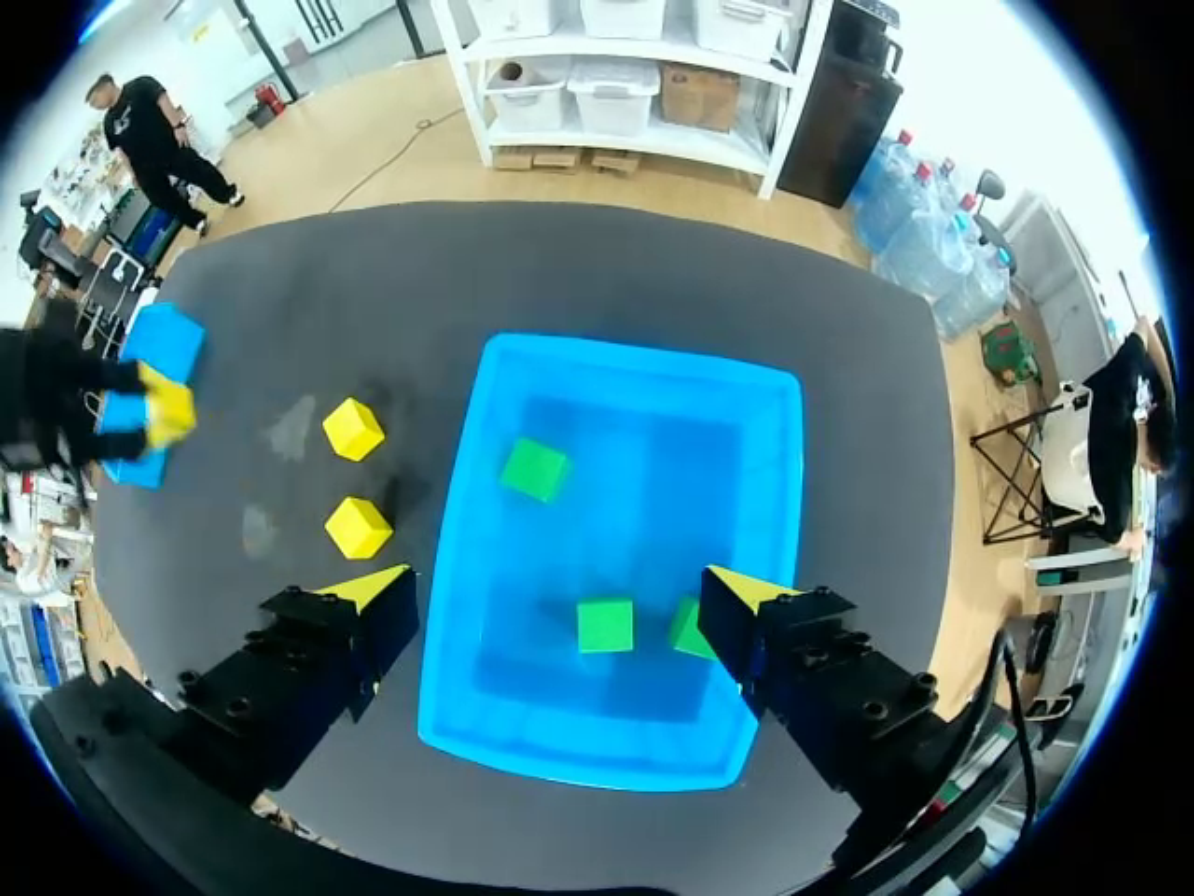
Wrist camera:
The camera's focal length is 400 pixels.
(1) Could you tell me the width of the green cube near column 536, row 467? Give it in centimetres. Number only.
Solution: 3.2
